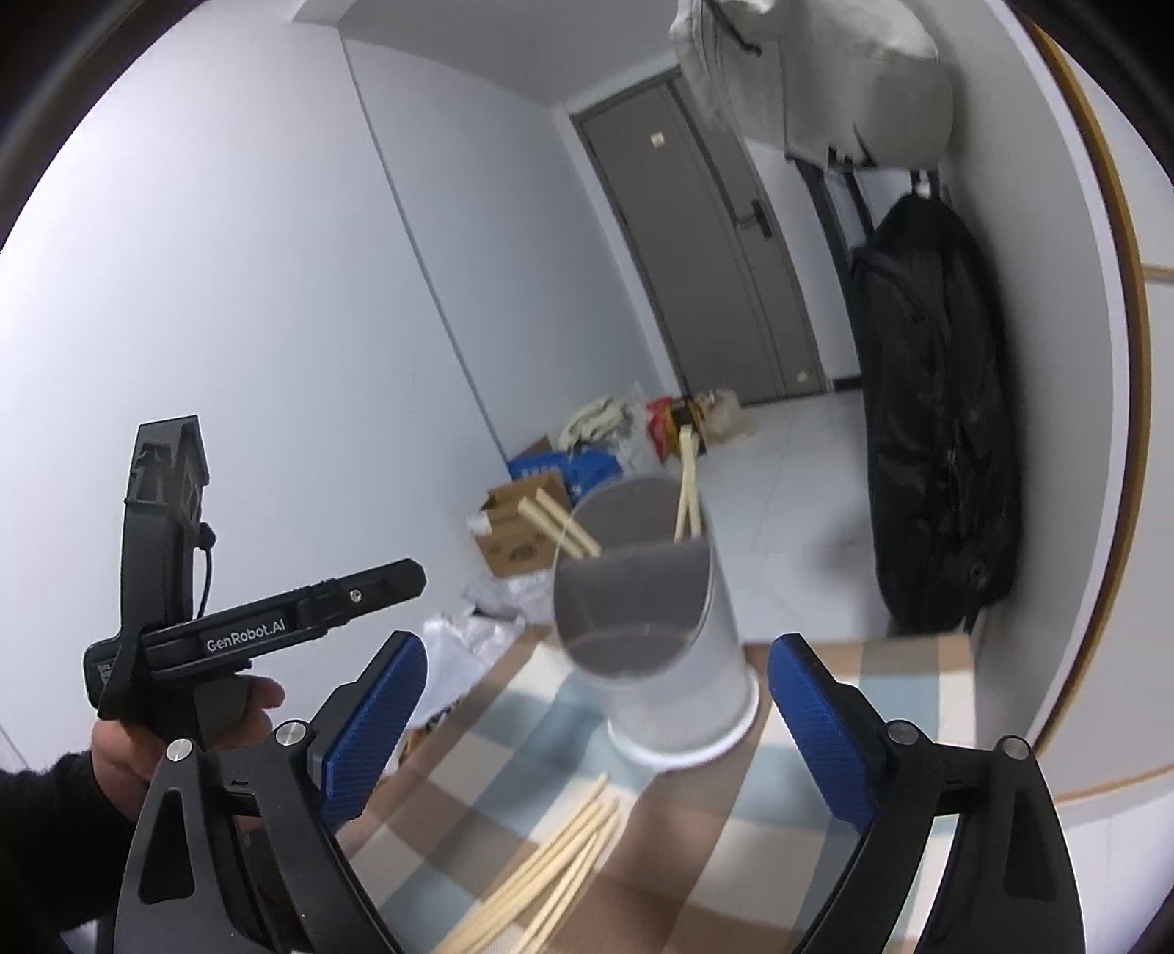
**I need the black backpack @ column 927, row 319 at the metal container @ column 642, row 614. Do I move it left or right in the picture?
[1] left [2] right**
[1]

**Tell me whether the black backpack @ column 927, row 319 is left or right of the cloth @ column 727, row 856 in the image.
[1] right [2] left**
[1]

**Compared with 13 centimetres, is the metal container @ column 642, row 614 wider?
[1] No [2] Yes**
[1]

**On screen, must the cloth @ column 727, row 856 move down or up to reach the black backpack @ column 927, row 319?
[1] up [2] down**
[1]

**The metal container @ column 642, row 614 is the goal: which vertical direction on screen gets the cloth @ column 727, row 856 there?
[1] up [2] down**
[1]

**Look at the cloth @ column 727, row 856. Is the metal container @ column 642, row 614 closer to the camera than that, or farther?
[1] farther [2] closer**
[1]

